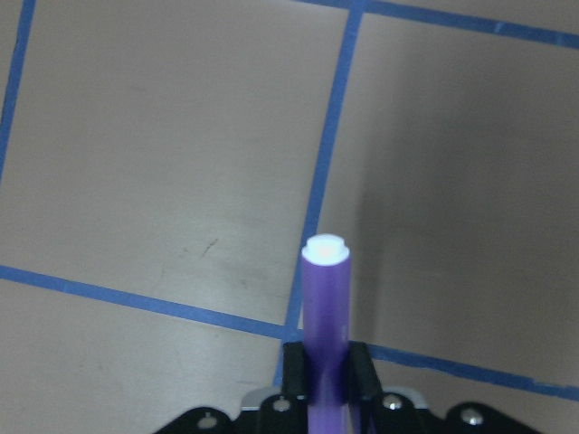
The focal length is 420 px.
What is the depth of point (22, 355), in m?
0.32
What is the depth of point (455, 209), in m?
0.30
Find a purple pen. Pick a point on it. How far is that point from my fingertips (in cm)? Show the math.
Where the fingertips would meet: pixel (324, 368), depth ≈ 16.0 cm
Purple pen: pixel (324, 253), depth ≈ 13.5 cm
Forward = object depth - fingertip depth = 13.5 - 16.0 = -2.5 cm
Right of the fingertips ≈ -0.2 cm
Down from the fingertips ≈ -4.6 cm
Total distance = √(forward² + right² + down²) = √((-2.5)² + (-0.2)² + (-4.6)²) = 5.2 cm
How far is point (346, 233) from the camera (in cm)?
30.1
